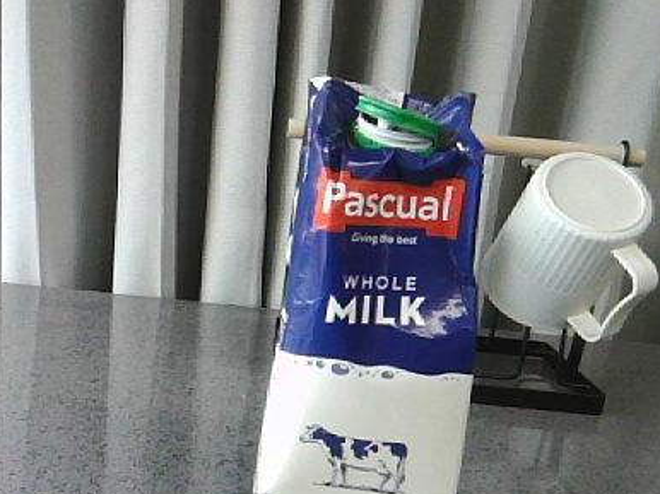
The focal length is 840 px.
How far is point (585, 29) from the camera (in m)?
0.710
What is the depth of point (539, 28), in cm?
71.2
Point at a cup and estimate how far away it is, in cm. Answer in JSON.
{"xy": [575, 223], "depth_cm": 50.8}
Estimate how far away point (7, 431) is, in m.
0.475
